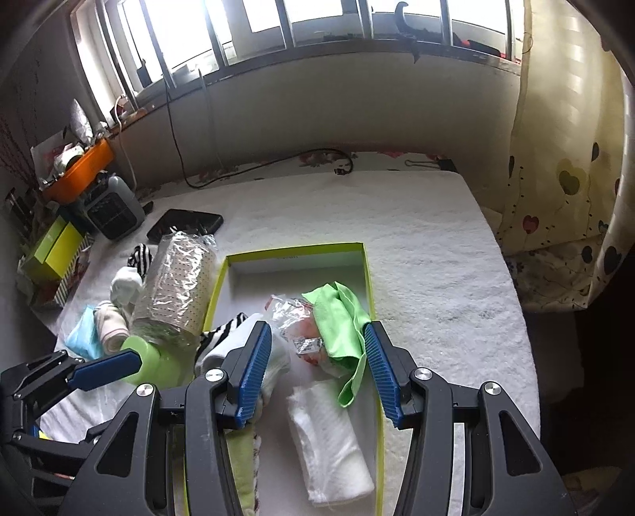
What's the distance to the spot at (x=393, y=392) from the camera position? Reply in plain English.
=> The distance between the lens and the spot at (x=393, y=392) is 7 cm.
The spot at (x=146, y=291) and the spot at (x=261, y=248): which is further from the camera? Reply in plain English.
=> Of the spot at (x=146, y=291) and the spot at (x=261, y=248), the more remote from the camera is the spot at (x=261, y=248).
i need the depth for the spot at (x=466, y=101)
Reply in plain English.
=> The distance between the camera and the spot at (x=466, y=101) comes out to 30 cm.
